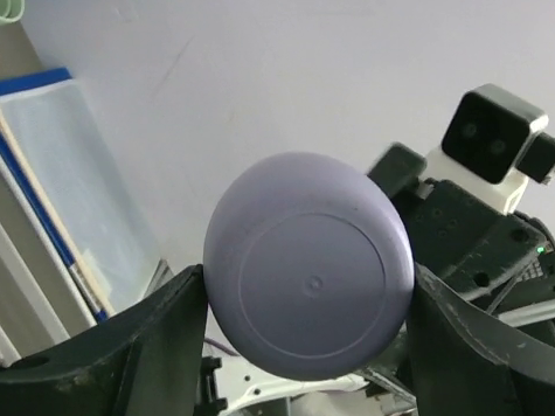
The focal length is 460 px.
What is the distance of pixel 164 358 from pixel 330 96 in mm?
645

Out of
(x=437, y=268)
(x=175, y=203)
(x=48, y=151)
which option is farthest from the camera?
(x=175, y=203)

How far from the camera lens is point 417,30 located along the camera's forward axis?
0.66m

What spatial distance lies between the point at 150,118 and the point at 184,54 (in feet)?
0.38

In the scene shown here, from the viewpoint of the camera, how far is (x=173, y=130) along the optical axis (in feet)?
2.44

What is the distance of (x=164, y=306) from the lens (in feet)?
0.36

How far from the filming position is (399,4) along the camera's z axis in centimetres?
64.8

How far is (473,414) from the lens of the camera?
0.08 m

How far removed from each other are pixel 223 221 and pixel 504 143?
0.579 ft

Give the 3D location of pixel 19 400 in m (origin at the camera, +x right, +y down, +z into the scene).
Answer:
(-0.030, 0.022, 0.054)

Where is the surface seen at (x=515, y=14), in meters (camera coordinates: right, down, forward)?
(0.344, -0.279, 0.641)

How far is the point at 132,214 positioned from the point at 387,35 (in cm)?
49.1

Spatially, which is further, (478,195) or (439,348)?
(478,195)

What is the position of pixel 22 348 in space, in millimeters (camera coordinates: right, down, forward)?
(-260, 144, 474)

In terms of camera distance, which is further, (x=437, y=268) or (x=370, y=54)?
(x=370, y=54)

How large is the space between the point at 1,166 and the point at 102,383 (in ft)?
1.01

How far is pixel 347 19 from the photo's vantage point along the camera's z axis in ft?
2.17

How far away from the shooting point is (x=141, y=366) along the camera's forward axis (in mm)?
90

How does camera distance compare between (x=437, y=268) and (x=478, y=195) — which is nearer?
(x=437, y=268)

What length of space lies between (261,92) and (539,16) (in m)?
0.42

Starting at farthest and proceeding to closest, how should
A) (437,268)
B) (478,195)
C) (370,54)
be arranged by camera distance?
(370,54) > (478,195) > (437,268)

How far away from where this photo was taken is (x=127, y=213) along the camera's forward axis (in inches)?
29.84

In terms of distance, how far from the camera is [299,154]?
0.442ft
